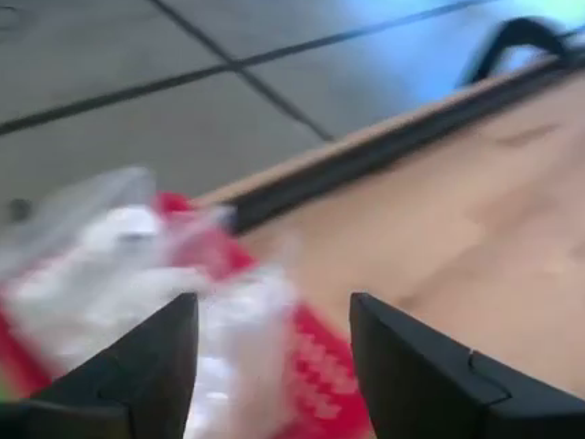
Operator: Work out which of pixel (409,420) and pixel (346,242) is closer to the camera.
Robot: pixel (409,420)
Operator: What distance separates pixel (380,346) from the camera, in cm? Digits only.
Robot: 8.9
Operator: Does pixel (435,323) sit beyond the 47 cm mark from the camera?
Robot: No
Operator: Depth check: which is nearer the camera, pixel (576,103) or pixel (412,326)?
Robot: pixel (412,326)
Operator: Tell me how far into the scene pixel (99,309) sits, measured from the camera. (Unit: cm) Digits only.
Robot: 15.9
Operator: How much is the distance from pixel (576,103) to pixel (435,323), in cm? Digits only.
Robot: 38.1
